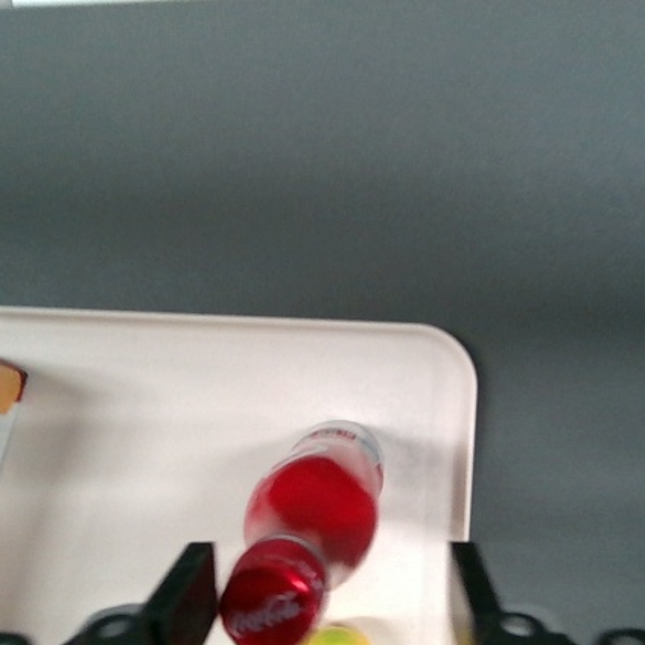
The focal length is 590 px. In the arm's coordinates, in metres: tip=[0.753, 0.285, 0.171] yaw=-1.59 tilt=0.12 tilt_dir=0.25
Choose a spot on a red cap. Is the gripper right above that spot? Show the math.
Red cap: at (271, 601)
Going straight down, the gripper lands at: (326, 560)
Offset right in the image ≈ -0.014 m
Offset up in the image ≈ -0.007 m
Image right, in the arm's axes = (cos(yaw), sin(yaw)) = (cos(-1.59), sin(-1.59)) = (-0.019, -1.000)
Image up, in the arm's axes = (-sin(yaw), cos(yaw)) = (1.000, -0.019)
Move = offset right × image right + offset up × image up = -0.014 × (-0.019, -1.000) + (-0.007) × (1.000, -0.019) = (-0.007, 0.014) m
New position = tip + move = (0.753, 0.285) + (-0.007, 0.014) = (0.746, 0.299) m
Length of the move = √((-0.007)² + 0.014²) = 0.016 m
Lined up (within 0.02 m)? 0.016 < 0.02, so yes
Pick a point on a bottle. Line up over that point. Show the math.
Bottle: at (312, 510)
Going straight down, the gripper lands at: (326, 560)
Offset right in the image ≈ -0.008 m
Offset up in the image ≈ 0.005 m
Image right, in the arm's axes = (cos(yaw), sin(yaw)) = (cos(-1.59), sin(-1.59)) = (-0.019, -1.000)
Image up, in the arm's axes = (-sin(yaw), cos(yaw)) = (1.000, -0.019)
Move = offset right × image right + offset up × image up = -0.008 × (-0.019, -1.000) + 0.005 × (1.000, -0.019) = (0.005, 0.008) m
New position = tip + move = (0.753, 0.285) + (0.005, 0.008) = (0.758, 0.293) m
Length of the move = √(0.005² + 0.008²) = 0.009 m
Lined up to begin with (within 0.02 m)? 0.009 < 0.02, so yes
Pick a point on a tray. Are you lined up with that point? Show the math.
Tray: at (157, 417)
Going straight down, the gripper lands at: (326, 560)
Offset right in the image ≈ -0.116 m
Offset up in the image ≈ 0.023 m
Image right, in the arm's axes = (cos(yaw), sin(yaw)) = (cos(-1.59), sin(-1.59)) = (-0.019, -1.000)
Image up, in the arm's axes = (-sin(yaw), cos(yaw)) = (1.000, -0.019)
Move = offset right × image right + offset up × image up = -0.116 × (-0.019, -1.000) + 0.023 × (1.000, -0.019) = (0.025, 0.116) m
New position = tip + move = (0.753, 0.285) + (0.025, 0.116) = (0.778, 0.401) m
Length of the move = √(0.025² + 0.116²) = 0.119 m
Lined up (within 0.02 m)? 0.119 ≥ 0.02, so no
